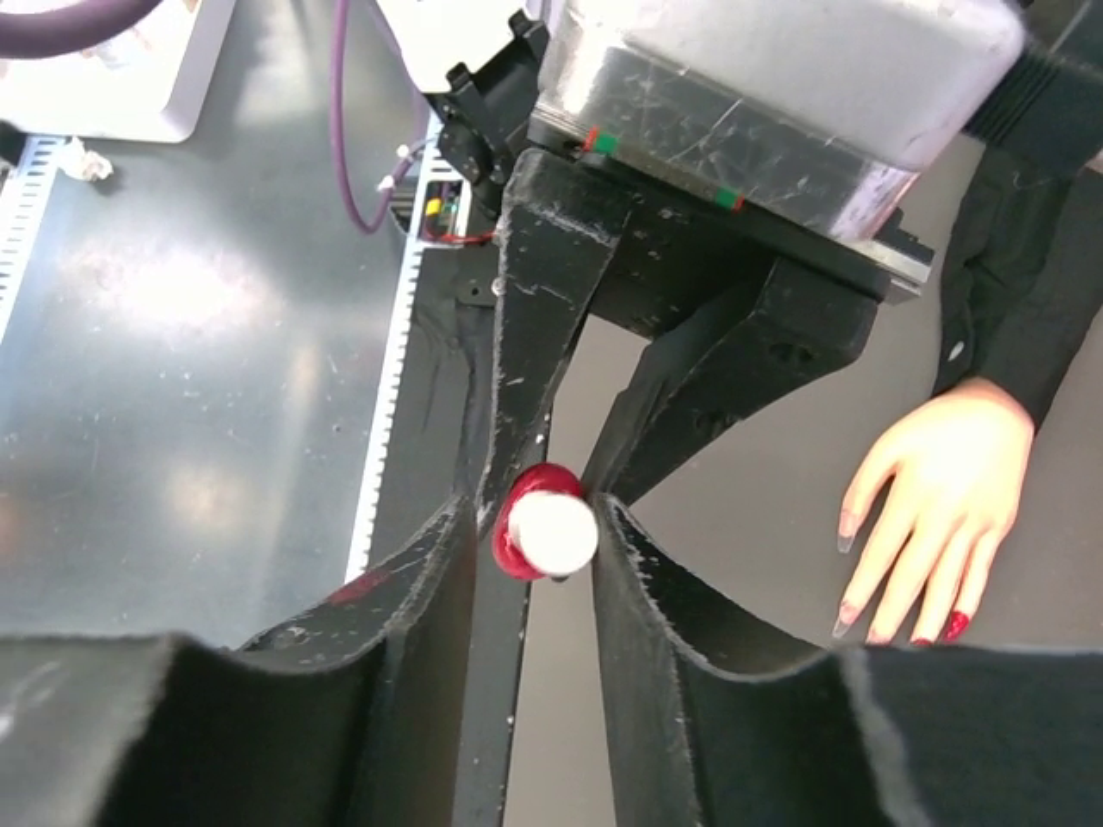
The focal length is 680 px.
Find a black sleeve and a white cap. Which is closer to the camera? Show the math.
Black sleeve: at (1024, 257), depth ≈ 42.4 cm
White cap: at (554, 526), depth ≈ 12.6 cm
Comparison: 12.6 < 42.4
Closer to the camera: white cap
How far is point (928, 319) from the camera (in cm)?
45.8
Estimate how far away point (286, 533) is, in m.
0.479
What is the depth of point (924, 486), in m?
0.399
